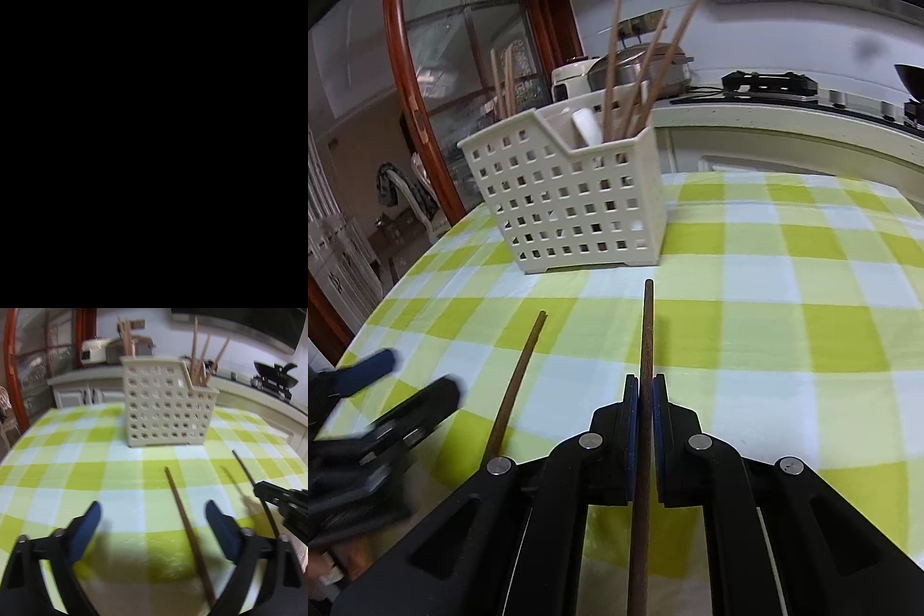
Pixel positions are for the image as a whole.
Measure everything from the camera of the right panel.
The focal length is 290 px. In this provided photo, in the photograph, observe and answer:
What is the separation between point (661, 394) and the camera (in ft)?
0.348

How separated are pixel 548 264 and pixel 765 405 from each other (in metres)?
0.216

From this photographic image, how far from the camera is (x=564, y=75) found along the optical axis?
0.830 m

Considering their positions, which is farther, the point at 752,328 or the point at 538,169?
the point at 538,169

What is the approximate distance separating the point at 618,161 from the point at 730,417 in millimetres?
172

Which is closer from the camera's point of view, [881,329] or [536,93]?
[881,329]

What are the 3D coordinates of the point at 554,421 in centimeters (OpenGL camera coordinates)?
(-3.6, -6.5, -15.9)

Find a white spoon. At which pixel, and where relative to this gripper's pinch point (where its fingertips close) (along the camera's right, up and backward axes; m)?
(589,126), offset (-0.040, 0.194, -0.087)

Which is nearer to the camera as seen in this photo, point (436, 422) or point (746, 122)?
point (436, 422)

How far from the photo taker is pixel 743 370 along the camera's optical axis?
0.151 meters

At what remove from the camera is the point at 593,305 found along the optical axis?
0.225m

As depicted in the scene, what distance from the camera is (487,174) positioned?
0.209m

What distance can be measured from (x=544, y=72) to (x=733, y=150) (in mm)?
1201

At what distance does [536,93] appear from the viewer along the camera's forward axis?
1.126 m

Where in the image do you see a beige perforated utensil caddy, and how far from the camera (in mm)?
(572, 209), 222 mm

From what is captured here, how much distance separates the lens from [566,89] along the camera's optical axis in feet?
2.810

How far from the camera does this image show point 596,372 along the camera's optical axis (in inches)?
6.98

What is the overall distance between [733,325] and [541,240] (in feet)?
0.564

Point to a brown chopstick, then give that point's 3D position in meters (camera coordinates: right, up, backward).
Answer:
(520, 375), at (-0.066, -0.045, -0.190)

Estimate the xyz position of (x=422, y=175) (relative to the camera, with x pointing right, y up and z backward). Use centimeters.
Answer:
(-204.0, 135.8, -231.7)
